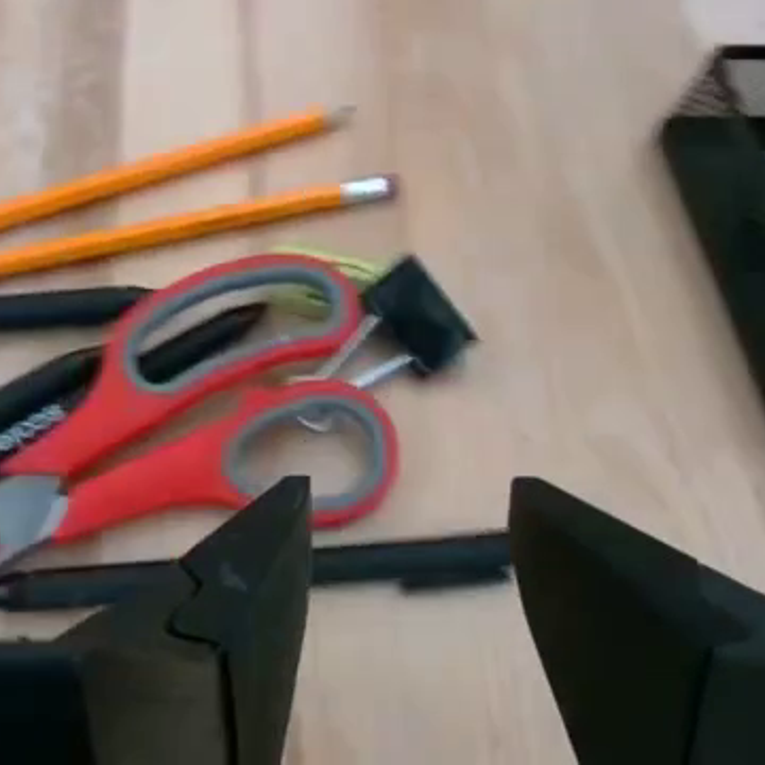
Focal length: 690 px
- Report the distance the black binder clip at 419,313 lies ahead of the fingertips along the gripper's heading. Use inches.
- The black binder clip at 419,313 is 3.8 in ahead.
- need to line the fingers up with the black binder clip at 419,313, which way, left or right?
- Right, as far as I can tell.
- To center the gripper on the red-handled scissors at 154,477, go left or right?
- The answer is left.
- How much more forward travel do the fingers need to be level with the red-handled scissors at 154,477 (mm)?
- I'd say 55 mm.
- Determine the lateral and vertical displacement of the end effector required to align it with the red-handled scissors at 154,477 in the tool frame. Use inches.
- Move the gripper 2.3 in to the left and 1.0 in down.
